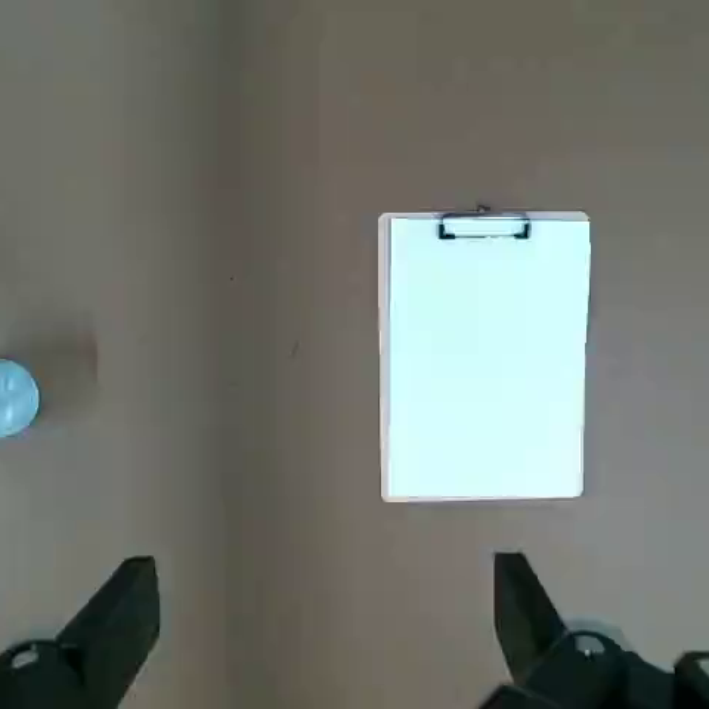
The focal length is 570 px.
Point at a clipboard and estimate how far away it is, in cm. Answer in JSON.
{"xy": [486, 355], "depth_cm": 61.0}
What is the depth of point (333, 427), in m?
0.614
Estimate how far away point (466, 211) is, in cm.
59.6
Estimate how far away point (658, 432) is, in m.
0.623
